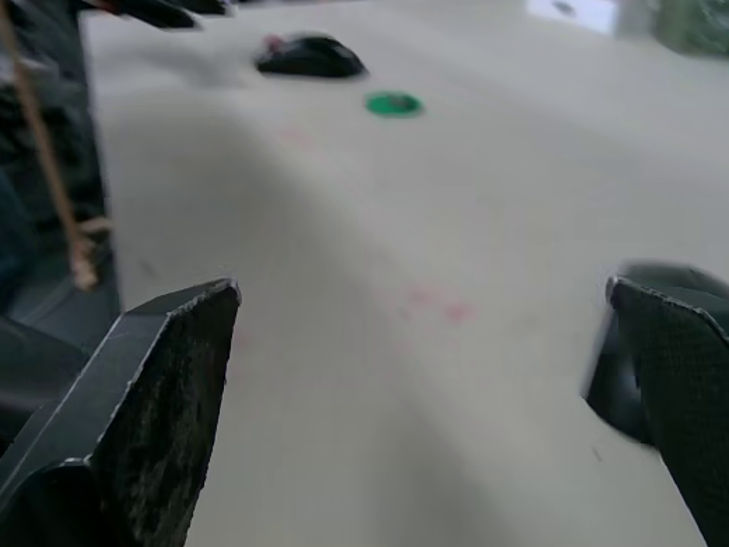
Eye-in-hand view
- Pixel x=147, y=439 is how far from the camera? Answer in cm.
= 6.4
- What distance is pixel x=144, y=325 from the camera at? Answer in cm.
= 7.1
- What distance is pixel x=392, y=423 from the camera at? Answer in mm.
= 195
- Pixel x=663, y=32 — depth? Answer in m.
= 0.655
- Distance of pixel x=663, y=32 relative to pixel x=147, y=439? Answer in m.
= 0.780
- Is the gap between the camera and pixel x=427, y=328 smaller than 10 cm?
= No
